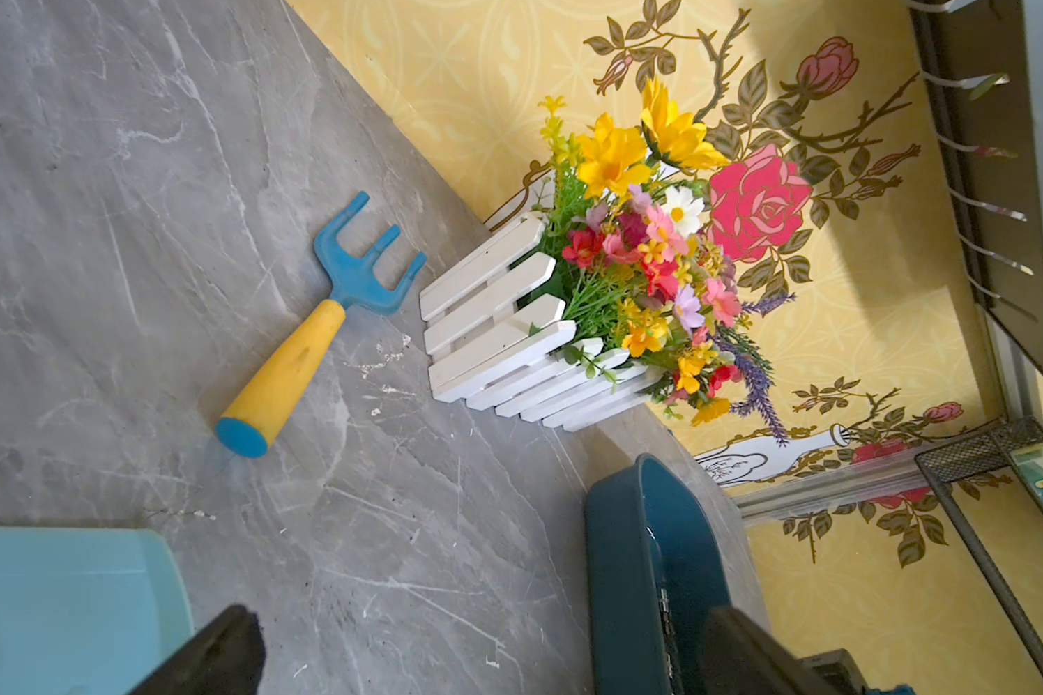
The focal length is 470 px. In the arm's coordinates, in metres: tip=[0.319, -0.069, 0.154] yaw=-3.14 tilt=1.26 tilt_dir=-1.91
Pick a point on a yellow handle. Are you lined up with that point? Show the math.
Yellow handle: pixel (255, 417)
Going straight down, the gripper lands at: (190, 685)
Error right in the picture ~ -0.014 m (measured parallel to the ground, though from here the point appears right of the landing spot)
Error up in the picture ~ 0.095 m
Picture right, in the arm's axes = (cos(yaw), sin(yaw)) = (cos(-3.14), sin(-3.14)) = (-1.000, -0.002)
Picture up, in the arm's axes = (-sin(yaw), cos(yaw)) = (0.002, -1.000)
Move = error right * picture right + error up * picture up = -0.014 * (-1.000, -0.002) + 0.095 * (0.002, -1.000) = (0.014, -0.095) m
Target = tip + move = (0.319, -0.069) + (0.014, -0.095) = (0.333, -0.164) m
Length of the move = sqrt(0.014**2 + (-0.095)**2) = 0.096 m
Lined up (within 0.02 m)? 0.096 >= 0.02, so no
